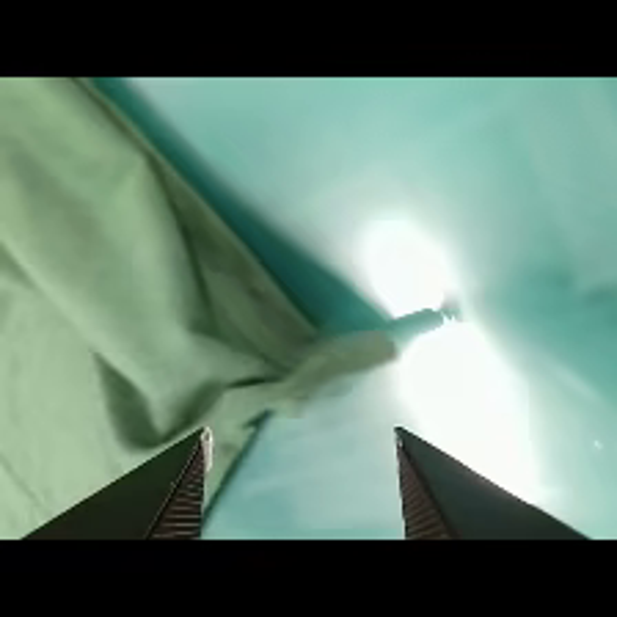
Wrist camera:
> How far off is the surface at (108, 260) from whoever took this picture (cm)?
28.8 centimetres
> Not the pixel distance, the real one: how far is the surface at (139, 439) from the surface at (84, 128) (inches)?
5.8 inches
